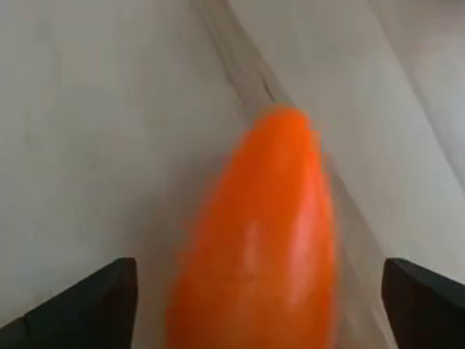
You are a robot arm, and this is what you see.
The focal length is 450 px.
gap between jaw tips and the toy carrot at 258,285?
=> 1.5 centimetres
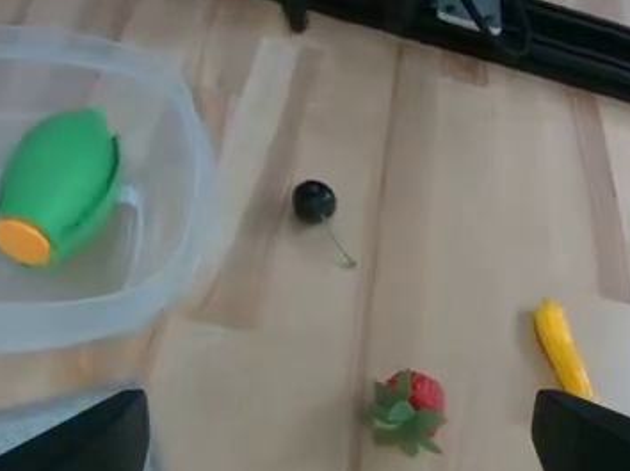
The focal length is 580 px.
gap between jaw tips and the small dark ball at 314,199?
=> 22.6 centimetres
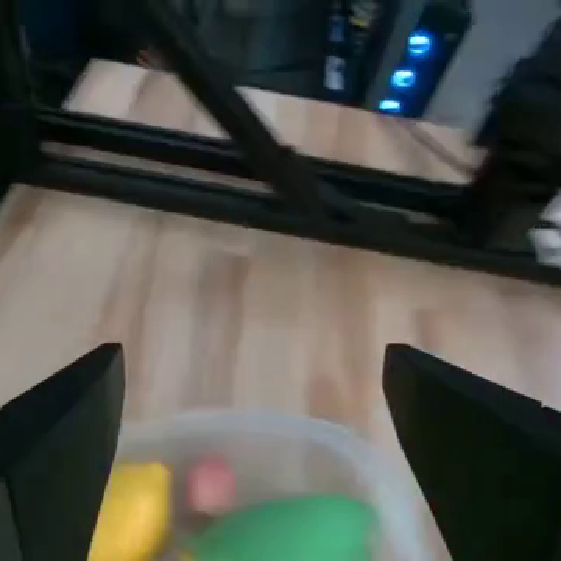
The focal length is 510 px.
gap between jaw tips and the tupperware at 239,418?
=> 13.6 centimetres
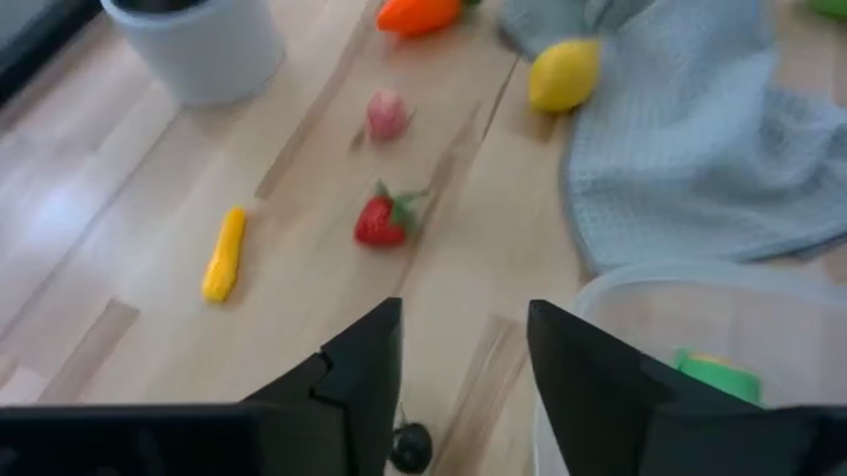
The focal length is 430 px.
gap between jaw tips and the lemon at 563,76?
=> 23.2 centimetres
